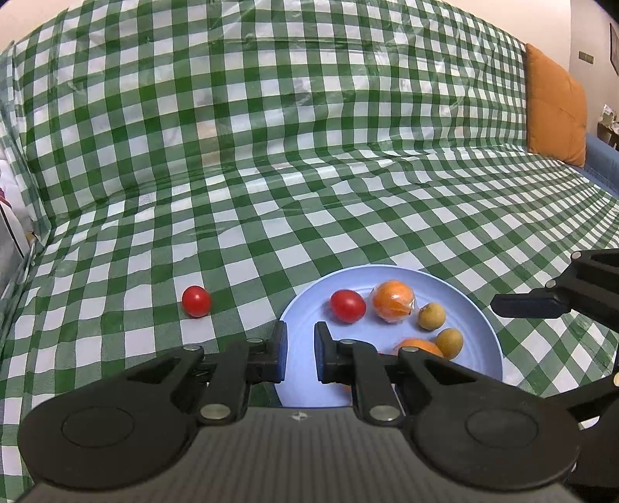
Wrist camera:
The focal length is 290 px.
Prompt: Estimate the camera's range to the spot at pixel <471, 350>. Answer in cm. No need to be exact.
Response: 22 cm

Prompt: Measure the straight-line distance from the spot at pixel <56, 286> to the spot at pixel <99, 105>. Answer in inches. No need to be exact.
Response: 12 in

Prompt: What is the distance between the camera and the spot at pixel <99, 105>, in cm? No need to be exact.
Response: 34 cm

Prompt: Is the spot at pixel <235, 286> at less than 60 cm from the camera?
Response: Yes

